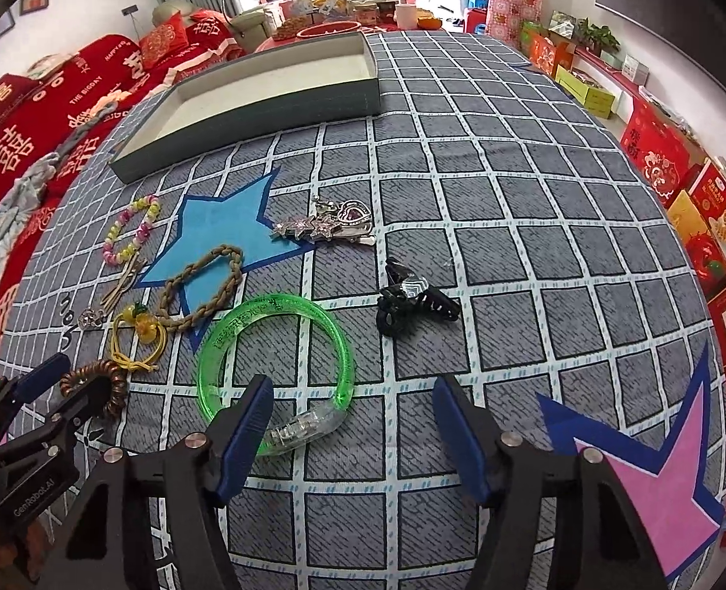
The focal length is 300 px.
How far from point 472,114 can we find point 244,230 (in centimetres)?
21.1

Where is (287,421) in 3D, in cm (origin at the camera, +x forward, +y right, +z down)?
(12.3, -3.3, 5.6)

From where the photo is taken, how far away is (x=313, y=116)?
0.730 feet

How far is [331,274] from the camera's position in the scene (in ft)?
0.509

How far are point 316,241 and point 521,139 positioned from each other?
0.600 feet

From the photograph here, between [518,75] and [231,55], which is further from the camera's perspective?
[231,55]

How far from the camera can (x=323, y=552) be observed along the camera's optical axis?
0.093 metres

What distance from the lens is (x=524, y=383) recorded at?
11.8cm

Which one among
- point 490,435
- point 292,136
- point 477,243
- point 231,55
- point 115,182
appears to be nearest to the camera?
point 490,435

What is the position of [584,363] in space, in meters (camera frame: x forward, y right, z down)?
(0.117, 0.109, 0.032)

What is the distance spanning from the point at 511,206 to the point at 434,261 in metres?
0.068

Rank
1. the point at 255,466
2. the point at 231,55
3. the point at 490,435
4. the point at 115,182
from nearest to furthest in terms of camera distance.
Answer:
the point at 490,435, the point at 255,466, the point at 115,182, the point at 231,55

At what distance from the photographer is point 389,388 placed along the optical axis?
126 mm

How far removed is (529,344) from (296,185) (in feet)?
0.550

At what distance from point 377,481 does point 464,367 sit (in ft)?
0.202

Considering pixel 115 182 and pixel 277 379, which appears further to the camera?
pixel 115 182

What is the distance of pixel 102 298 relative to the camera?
0.173m

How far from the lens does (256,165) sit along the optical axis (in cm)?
21.1

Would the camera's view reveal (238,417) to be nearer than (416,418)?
Yes

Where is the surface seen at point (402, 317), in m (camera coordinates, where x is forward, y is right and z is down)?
(0.131, 0.017, 0.010)

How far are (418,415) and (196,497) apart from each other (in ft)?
0.299

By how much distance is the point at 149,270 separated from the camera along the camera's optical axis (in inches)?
6.95

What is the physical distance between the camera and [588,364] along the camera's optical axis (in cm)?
11.6
